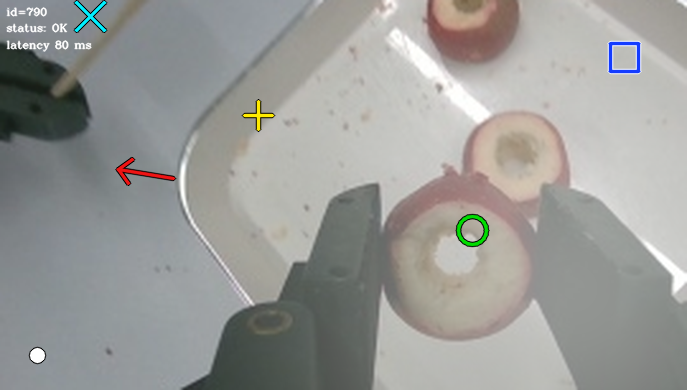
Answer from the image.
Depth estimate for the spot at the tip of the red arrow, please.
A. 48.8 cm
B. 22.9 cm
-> B.
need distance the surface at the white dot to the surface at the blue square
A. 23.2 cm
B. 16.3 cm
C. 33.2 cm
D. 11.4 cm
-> A.
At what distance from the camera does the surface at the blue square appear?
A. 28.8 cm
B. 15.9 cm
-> B.
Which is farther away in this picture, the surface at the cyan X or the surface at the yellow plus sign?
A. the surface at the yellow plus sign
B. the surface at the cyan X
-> B.
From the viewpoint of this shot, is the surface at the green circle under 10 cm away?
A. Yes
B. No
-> A.
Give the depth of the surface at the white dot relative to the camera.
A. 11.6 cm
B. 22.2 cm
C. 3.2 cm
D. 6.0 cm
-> B.
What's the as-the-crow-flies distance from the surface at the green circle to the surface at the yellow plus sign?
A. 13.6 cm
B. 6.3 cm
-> A.
